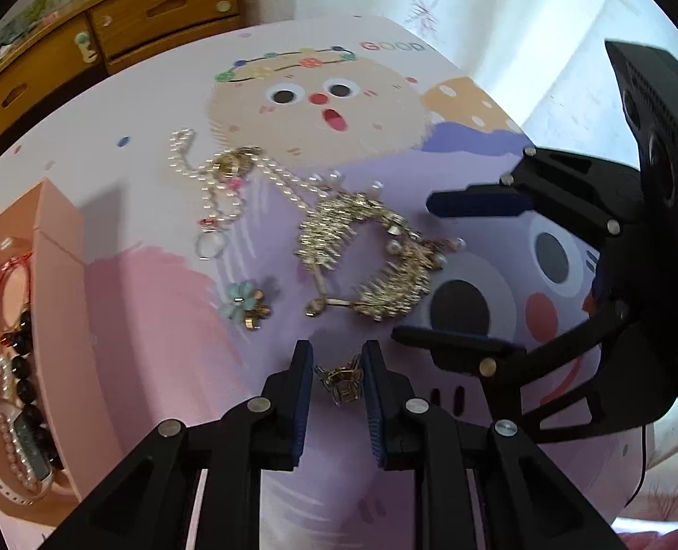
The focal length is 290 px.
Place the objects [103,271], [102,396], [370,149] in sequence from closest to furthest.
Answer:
[102,396] < [103,271] < [370,149]

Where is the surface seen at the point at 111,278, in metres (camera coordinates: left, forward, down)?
(0.127, 0.129, 0.002)

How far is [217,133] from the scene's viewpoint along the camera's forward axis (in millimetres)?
170

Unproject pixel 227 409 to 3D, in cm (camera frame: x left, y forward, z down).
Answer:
(5.1, 11.9, 6.2)

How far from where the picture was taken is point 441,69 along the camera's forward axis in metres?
0.24

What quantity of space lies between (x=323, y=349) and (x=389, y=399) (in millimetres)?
56

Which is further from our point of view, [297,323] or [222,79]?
[222,79]

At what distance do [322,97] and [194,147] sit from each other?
0.10m

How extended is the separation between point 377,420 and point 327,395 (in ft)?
0.17

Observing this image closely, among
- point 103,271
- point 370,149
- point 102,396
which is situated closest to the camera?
point 102,396

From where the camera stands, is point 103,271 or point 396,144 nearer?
point 103,271

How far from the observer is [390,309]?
142 millimetres

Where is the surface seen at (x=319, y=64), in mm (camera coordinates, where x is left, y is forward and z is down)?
(16, 212, -187)

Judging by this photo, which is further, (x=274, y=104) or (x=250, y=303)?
(x=274, y=104)

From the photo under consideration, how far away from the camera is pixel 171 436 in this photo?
0.194 ft

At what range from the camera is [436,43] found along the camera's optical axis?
254 millimetres

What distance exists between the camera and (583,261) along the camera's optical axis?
182 mm

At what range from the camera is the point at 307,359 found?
0.359ft

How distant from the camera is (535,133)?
214 millimetres

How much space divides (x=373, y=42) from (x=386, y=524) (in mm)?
402

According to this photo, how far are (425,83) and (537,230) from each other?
16.5 cm

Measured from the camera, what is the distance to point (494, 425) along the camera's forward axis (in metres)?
0.07

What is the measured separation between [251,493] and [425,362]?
0.360ft
